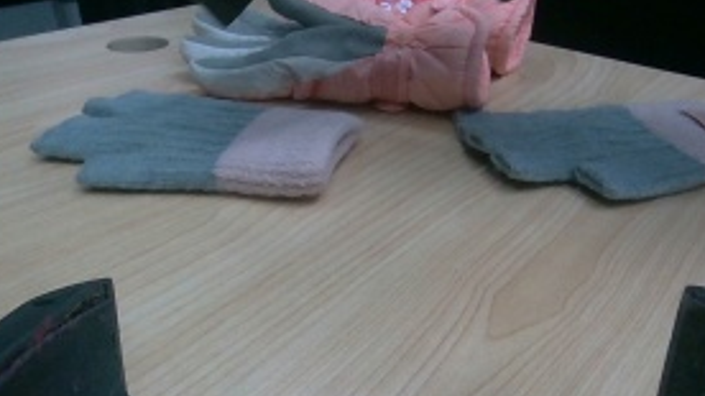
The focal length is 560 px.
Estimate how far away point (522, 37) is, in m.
0.418
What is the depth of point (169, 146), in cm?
27.6
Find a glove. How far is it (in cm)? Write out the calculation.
Location: (154, 141)
Edges: (39, 136), (348, 150)
Apparent span = √((348 - 39)² + (150 - 136)²) = 309 px
Actual span ≈ 15.9 cm
Distance = focal length · actual span / apparent span = 560 · 15.9 / 309 = 28.8 cm
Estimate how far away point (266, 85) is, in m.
0.342
